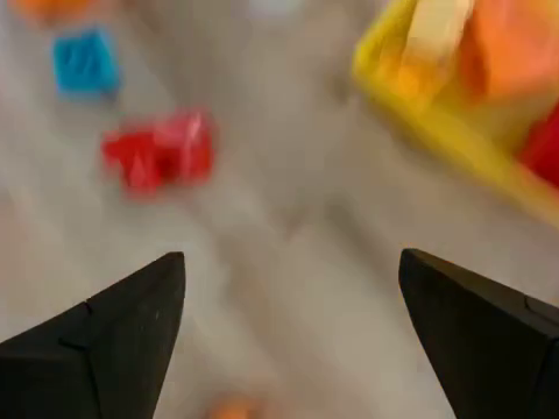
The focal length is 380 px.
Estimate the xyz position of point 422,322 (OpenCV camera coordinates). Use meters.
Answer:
(0.036, 0.029, 0.097)

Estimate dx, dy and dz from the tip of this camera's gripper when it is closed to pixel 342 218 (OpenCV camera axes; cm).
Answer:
(3.4, -1.2, 13.5)

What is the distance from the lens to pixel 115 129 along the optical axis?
0.250m

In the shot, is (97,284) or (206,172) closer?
(206,172)

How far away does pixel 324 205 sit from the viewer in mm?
245

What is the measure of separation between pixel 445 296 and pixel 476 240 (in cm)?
17.6

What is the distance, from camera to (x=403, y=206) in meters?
0.243

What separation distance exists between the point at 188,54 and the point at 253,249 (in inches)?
5.35

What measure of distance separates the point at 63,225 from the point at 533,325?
264 mm

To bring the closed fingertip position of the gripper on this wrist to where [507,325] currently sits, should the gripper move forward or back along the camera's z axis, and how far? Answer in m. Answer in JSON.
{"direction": "back", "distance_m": 0.040}

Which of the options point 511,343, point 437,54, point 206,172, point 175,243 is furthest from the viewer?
point 175,243

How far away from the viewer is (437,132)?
236 millimetres

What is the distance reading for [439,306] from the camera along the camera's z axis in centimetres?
9.0

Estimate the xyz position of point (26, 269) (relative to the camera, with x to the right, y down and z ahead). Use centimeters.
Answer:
(-17.2, 4.1, 25.1)

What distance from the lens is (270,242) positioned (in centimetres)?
24.6

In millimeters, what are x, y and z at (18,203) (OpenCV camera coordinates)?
(-178, -4, 251)

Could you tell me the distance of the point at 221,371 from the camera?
0.246m

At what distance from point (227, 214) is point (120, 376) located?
182 mm

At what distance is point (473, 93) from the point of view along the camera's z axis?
0.227 m

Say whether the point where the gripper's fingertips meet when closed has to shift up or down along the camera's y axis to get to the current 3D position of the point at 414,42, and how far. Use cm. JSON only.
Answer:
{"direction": "up", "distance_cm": 10.5}

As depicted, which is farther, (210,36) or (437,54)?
(210,36)

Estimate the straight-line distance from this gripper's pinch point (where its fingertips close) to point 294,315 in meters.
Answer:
0.144

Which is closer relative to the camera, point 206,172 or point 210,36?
point 206,172

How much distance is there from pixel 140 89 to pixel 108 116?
1.11 inches

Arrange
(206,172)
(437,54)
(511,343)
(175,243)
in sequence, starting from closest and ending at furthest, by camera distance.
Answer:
(511,343) < (437,54) < (206,172) < (175,243)

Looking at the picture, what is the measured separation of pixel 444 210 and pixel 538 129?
66 mm

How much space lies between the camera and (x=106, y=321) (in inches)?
2.55
